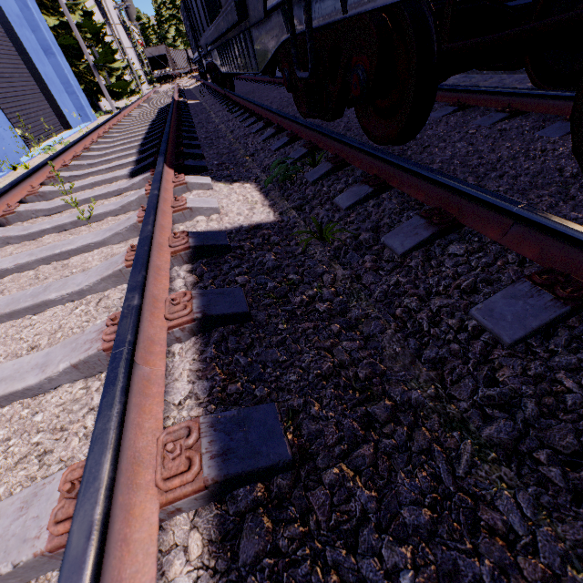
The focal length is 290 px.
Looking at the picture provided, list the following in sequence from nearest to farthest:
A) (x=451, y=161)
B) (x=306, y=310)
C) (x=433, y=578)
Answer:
(x=433, y=578) < (x=306, y=310) < (x=451, y=161)

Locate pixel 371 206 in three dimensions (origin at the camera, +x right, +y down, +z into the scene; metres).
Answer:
(0.63, -0.68, 2.31)

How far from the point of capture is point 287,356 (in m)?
1.37

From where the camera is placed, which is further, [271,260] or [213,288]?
[271,260]

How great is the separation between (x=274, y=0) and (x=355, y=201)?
238 centimetres

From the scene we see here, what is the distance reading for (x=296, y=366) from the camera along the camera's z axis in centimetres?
132

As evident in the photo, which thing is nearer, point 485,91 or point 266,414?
point 266,414

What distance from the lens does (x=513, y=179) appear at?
2135 mm

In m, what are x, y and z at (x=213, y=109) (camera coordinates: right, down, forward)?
(-2.55, -5.96, 9.56)

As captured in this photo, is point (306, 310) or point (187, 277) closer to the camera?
point (306, 310)

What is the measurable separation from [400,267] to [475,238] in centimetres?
46

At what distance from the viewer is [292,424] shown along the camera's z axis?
3.61 ft

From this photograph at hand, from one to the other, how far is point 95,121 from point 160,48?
35.9 metres

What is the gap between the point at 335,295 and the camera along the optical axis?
1700mm

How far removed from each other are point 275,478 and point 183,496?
28cm

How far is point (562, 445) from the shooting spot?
36.9 inches

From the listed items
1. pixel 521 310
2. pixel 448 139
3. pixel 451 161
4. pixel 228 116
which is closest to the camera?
pixel 521 310

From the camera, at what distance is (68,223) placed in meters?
3.09

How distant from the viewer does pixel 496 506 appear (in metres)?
0.88

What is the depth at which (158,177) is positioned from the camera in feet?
9.26

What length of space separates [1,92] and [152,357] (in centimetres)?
1400

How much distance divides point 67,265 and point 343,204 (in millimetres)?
2385

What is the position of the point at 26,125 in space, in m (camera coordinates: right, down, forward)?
(-9.43, -5.92, 10.38)
